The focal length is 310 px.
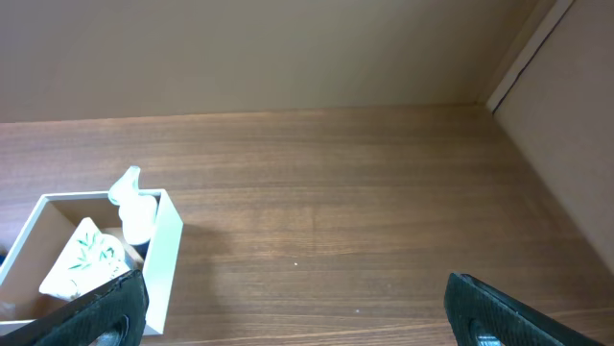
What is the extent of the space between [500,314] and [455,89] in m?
0.805

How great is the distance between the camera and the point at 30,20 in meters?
0.547

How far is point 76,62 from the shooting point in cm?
61.8

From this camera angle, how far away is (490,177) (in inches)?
25.50

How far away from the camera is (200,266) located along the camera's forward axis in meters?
0.507

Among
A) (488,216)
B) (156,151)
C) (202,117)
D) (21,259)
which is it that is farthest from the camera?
(202,117)

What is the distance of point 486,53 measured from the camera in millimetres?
689

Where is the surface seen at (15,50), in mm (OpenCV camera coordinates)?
(-548, -231, 588)

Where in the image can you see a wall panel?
[566, 106]

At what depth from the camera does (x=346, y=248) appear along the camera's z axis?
1.754ft

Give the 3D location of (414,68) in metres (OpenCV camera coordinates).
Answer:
(0.253, -0.235, 0.708)

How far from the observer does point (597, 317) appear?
1.545 feet

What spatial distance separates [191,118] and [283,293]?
1.545ft

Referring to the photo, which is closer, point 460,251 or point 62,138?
point 460,251

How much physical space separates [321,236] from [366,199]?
12.2cm

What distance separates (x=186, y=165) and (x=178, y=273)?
0.765ft

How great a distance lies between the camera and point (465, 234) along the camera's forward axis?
55.9cm

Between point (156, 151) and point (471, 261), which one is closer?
point (471, 261)
